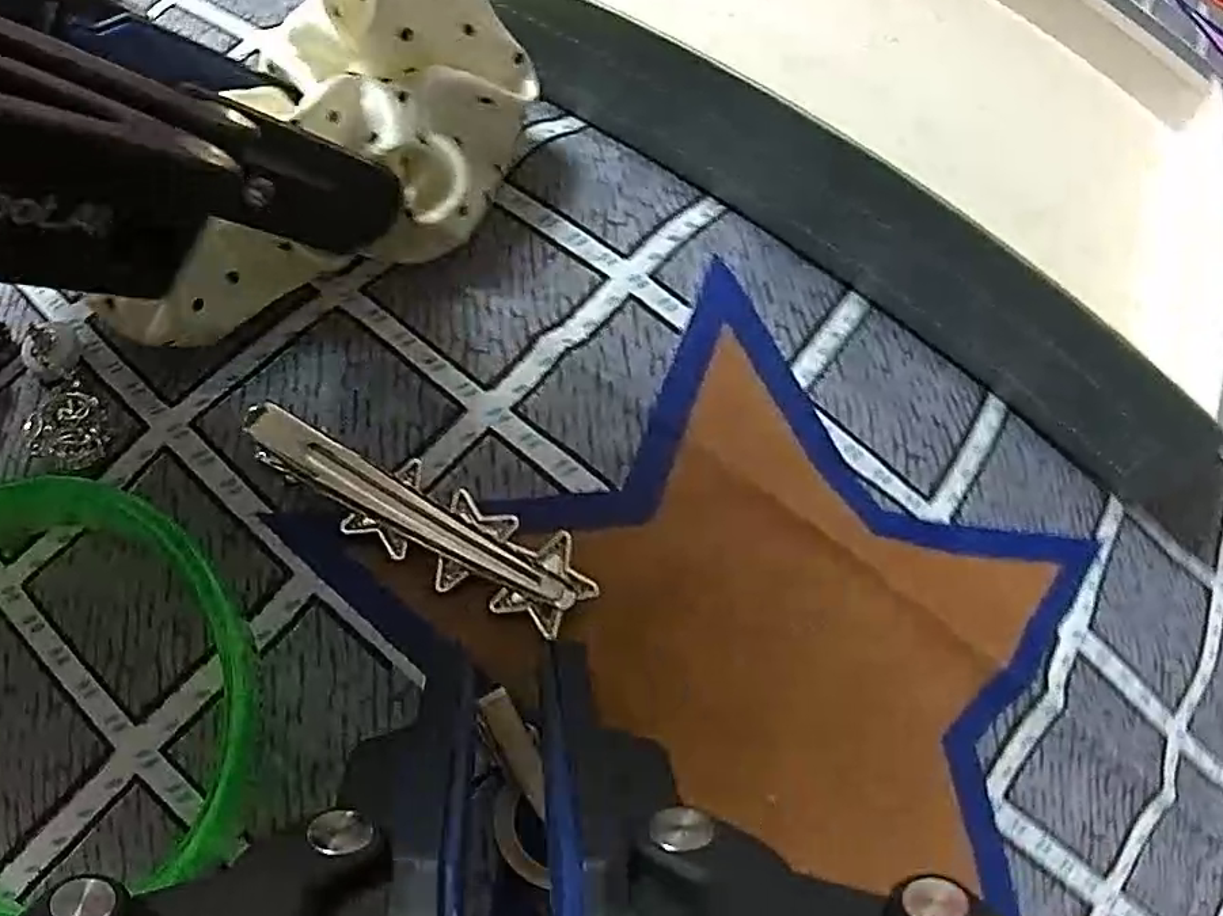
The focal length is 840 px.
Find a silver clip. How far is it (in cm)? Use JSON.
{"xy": [534, 580], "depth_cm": 13.3}
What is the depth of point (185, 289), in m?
0.14
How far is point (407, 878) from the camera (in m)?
0.07
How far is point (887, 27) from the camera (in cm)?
22.2
